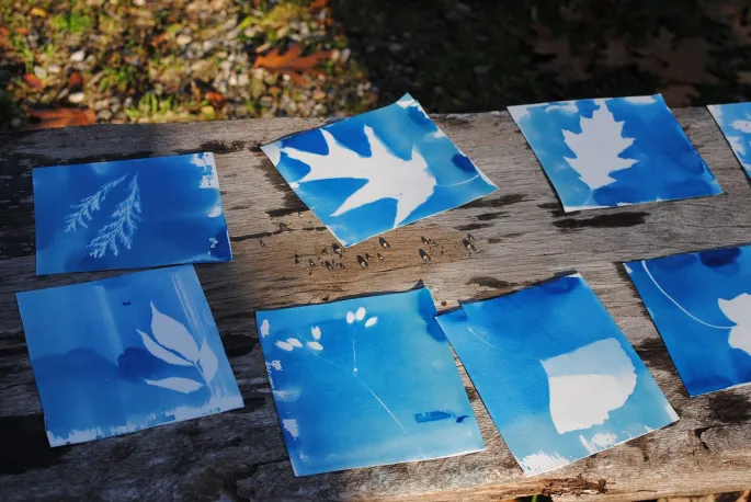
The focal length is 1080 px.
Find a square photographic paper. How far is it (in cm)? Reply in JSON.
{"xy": [556, 373], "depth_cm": 85.0}
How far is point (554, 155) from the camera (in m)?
1.011
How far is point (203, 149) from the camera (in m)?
0.963
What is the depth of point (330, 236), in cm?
91.2
